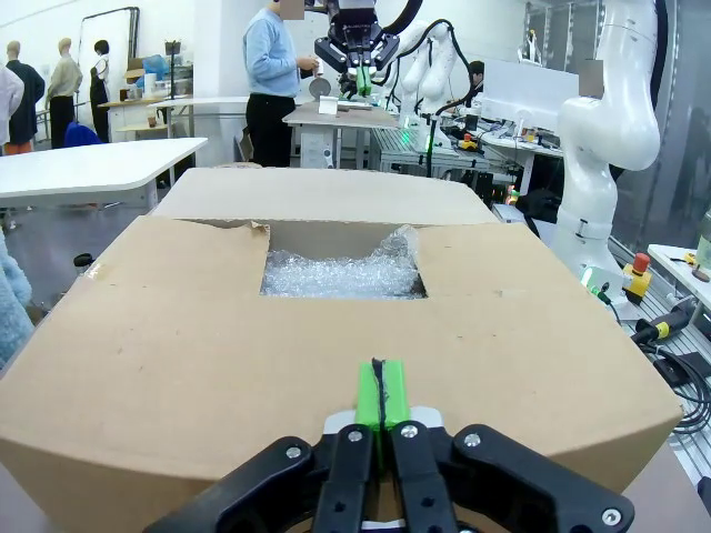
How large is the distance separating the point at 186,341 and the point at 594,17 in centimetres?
420.4

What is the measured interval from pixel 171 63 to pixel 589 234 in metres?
3.822

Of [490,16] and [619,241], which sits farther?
[490,16]

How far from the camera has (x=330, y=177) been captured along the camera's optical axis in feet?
1.453

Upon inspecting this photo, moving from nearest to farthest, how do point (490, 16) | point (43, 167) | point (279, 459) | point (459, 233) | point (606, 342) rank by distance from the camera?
1. point (279, 459)
2. point (606, 342)
3. point (459, 233)
4. point (43, 167)
5. point (490, 16)

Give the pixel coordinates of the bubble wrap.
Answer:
(342,272)

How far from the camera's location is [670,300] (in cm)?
74.2

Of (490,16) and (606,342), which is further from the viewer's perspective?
(490,16)

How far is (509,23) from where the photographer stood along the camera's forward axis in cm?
362.3

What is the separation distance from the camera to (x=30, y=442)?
11.5cm

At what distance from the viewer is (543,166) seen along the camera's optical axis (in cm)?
220.8

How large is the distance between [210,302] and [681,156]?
3.299m

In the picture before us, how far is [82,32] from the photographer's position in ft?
10.690

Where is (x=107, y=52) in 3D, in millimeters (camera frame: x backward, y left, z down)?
(-3362, 2697, -2399)

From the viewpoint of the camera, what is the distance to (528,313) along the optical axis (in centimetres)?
22.4

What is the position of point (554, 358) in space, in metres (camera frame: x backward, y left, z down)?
(-0.184, -0.103, 0.044)

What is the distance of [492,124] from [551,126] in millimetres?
363

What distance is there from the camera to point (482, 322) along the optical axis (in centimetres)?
21.0
